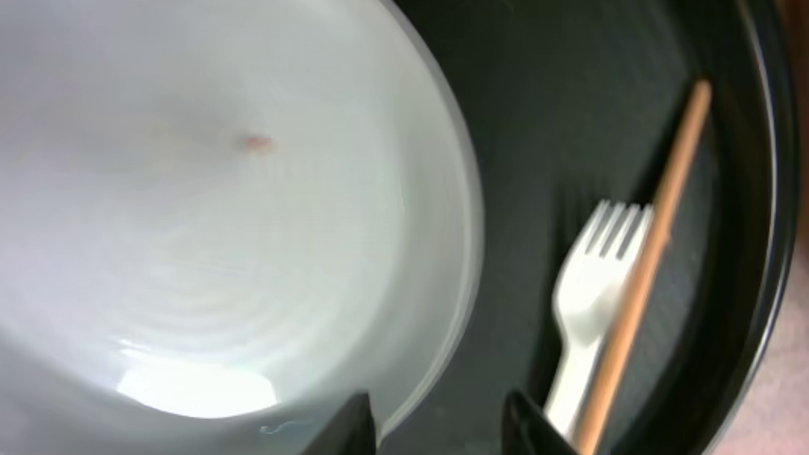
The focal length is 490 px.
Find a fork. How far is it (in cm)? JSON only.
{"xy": [600, 258], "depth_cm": 18.1}
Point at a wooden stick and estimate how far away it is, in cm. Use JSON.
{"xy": [694, 114], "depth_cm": 16.2}
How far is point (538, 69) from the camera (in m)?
0.156
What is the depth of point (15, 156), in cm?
14.8
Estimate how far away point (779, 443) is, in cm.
22.9
